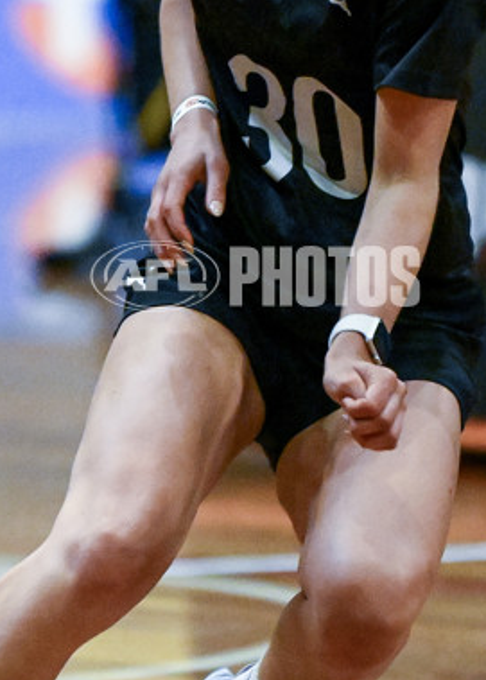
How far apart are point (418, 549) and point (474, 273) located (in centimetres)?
74

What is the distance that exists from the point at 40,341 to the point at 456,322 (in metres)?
12.9

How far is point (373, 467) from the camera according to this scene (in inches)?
246

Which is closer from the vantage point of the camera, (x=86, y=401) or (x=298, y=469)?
(x=298, y=469)

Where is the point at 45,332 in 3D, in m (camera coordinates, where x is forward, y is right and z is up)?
(19.94, -0.70, 0.03)

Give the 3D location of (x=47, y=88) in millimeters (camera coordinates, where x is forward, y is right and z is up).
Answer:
(40017, -1396, 1792)

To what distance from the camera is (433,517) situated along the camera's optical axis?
6.22m

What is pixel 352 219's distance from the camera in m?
6.51

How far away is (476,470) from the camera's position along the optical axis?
14300 millimetres

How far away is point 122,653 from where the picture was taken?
32.8 feet

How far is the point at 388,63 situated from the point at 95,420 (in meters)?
0.52

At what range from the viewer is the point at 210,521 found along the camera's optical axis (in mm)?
12865

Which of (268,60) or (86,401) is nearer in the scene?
(268,60)

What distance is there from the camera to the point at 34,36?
127 ft

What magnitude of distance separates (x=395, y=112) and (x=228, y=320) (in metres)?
0.39

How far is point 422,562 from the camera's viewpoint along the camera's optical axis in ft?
20.2

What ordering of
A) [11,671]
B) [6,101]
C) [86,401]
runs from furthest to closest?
[6,101] > [86,401] > [11,671]

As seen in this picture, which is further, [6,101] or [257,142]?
[6,101]

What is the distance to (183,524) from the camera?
6.15 metres

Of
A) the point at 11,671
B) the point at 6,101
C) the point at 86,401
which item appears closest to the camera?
the point at 11,671

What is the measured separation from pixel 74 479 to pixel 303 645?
339 millimetres

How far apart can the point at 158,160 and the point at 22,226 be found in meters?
7.08

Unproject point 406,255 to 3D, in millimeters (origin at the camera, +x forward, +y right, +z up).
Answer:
(6249, 182, 94)
